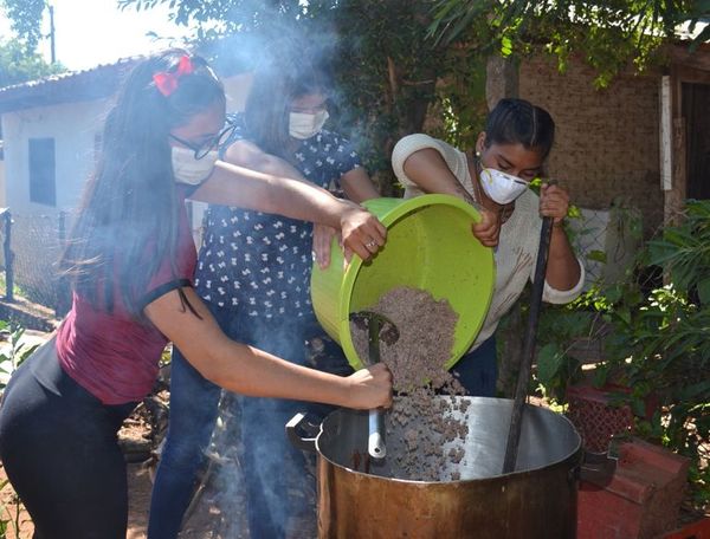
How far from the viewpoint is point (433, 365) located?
8.64ft

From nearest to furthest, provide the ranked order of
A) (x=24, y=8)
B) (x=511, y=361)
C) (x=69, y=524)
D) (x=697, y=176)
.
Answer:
(x=69, y=524) < (x=511, y=361) < (x=697, y=176) < (x=24, y=8)

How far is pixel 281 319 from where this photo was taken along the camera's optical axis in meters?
2.97

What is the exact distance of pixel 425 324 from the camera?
269cm

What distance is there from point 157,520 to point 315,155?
1.39 metres

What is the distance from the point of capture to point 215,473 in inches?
159

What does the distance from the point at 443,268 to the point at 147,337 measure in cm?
106

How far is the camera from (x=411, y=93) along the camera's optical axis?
563 centimetres

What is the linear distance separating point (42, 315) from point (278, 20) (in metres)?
5.95

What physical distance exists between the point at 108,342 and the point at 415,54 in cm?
383

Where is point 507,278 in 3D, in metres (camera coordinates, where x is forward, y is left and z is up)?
(2.93, -0.52, -0.03)

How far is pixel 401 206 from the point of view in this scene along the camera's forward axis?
227cm

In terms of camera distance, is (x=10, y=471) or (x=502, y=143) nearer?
(x=10, y=471)

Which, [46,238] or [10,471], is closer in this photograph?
[10,471]

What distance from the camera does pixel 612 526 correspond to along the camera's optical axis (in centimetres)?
344

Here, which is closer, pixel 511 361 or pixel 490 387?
pixel 490 387

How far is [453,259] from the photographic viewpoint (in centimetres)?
281

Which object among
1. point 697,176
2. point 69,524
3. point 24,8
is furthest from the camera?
point 24,8

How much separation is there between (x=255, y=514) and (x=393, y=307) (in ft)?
3.03

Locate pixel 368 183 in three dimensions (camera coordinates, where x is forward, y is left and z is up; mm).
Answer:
(3059, -49, 306)

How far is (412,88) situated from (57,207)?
950 cm

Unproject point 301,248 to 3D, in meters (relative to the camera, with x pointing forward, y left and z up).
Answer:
(2.93, 0.18, 0.07)

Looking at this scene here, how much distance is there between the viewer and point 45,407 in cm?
215
